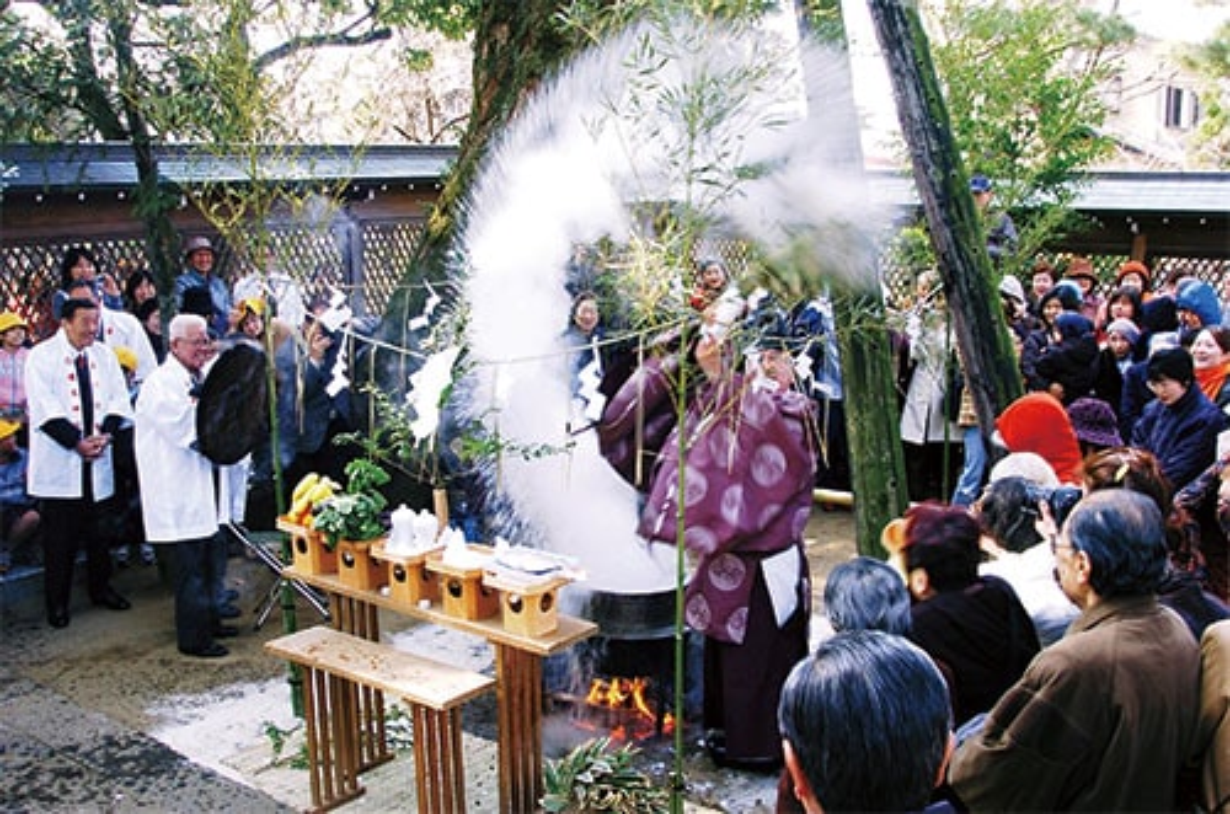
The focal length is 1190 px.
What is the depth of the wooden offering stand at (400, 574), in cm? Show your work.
Edges: (371, 548), (431, 605)
True span ≈ 33.0 cm
Span in the image = √((431 − 371)² + (605 − 548)²) = 83 px
Distance = focal length × true span / span in the image = 1190 × 33.0 / 83 = 473.1 cm
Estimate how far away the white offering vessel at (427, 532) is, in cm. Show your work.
Edges: (424, 509), (426, 551)
True span ≈ 16.8 cm
Span in the image = √((426 − 424)² + (551 − 509)²) = 42 px
Distance = focal length × true span / span in the image = 1190 × 16.8 / 42 = 476.0 cm
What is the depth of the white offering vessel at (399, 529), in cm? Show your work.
Edges: (401, 504), (400, 554)
True span ≈ 20.0 cm
Span in the image = √((401 − 400)² + (554 − 504)²) = 50 px
Distance = focal length × true span / span in the image = 1190 × 20.0 / 50 = 476.0 cm
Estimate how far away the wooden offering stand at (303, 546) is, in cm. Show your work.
Edges: (280, 517), (334, 574)
True span ≈ 33.8 cm
Span in the image = √((334 − 280)² + (574 − 517)²) = 79 px
Distance = focal length × true span / span in the image = 1190 × 33.8 / 79 = 509.1 cm
